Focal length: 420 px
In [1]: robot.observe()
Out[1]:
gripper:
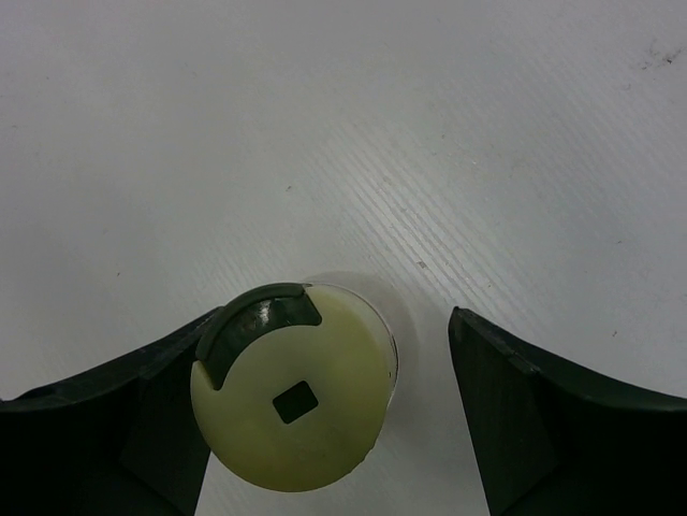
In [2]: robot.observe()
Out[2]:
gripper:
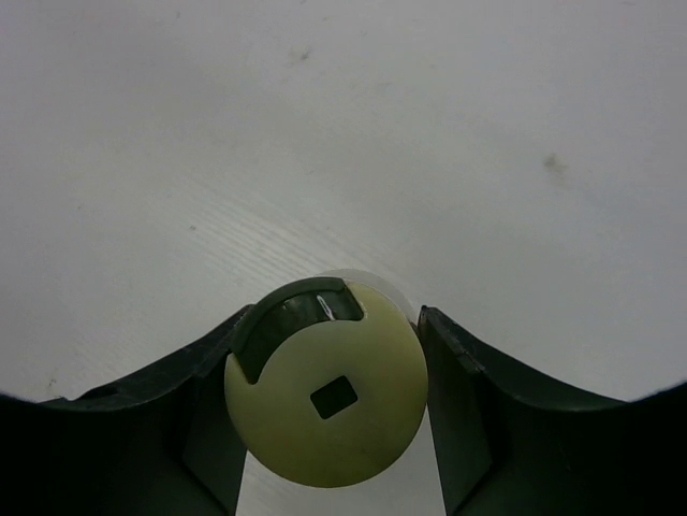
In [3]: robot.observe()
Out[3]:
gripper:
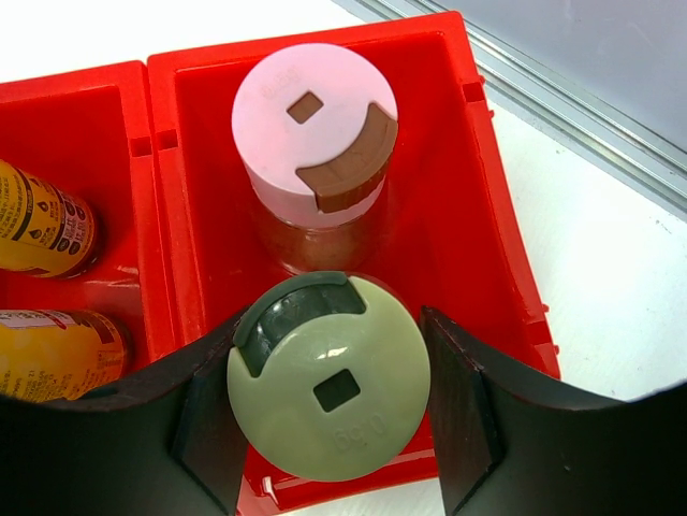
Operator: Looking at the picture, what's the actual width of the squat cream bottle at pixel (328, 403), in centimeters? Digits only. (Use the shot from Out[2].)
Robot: 4.6
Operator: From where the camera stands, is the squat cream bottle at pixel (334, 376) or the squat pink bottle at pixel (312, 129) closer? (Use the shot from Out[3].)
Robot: squat cream bottle
